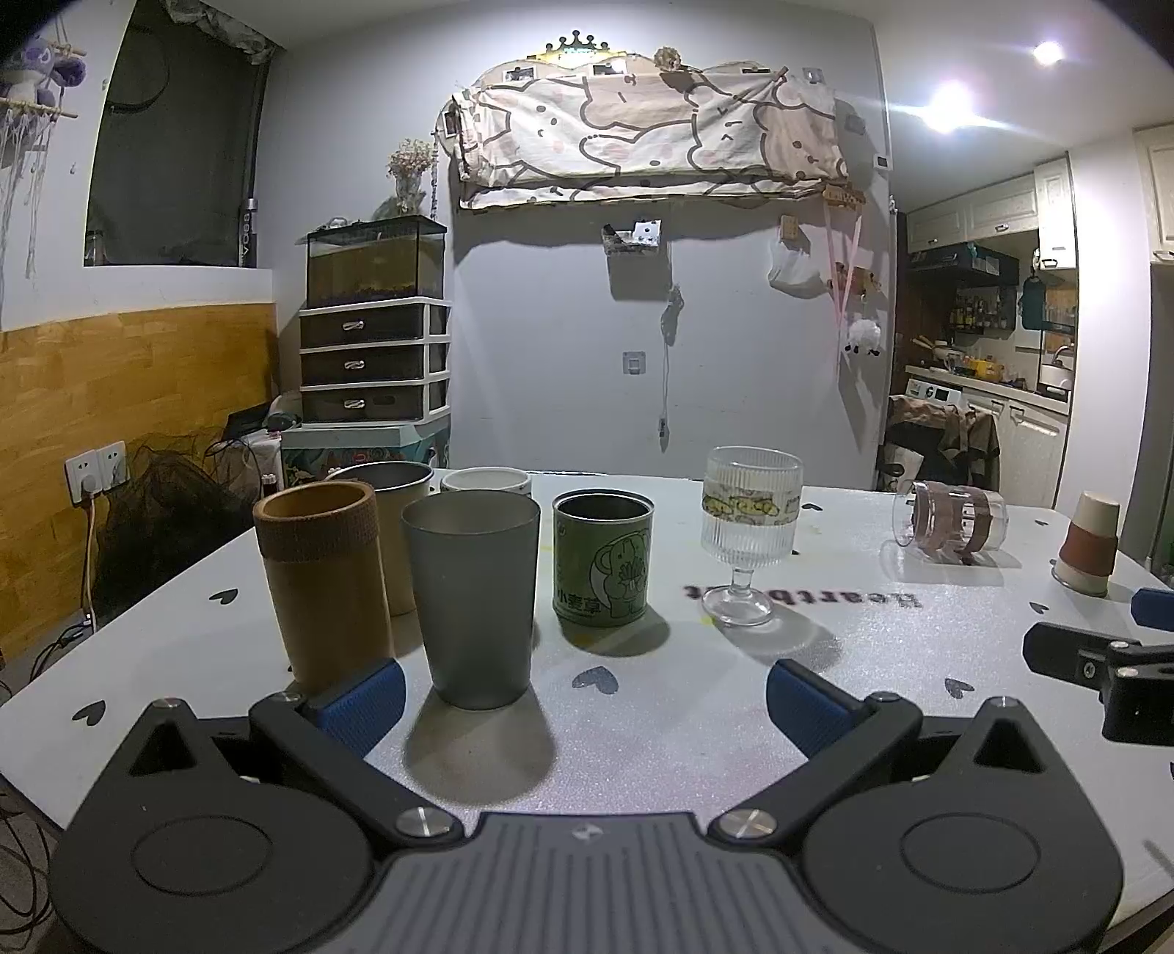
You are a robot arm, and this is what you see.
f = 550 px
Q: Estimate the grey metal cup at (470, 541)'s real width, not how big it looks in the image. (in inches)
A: About 2.5 in
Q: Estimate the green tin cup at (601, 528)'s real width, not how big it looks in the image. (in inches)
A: About 2.6 in
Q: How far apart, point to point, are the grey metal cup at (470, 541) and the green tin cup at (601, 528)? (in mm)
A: About 127 mm
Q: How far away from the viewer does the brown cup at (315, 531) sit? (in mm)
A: About 251 mm
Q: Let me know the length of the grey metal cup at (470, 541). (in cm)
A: About 12.3 cm
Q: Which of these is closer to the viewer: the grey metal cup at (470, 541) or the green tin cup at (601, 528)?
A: The grey metal cup
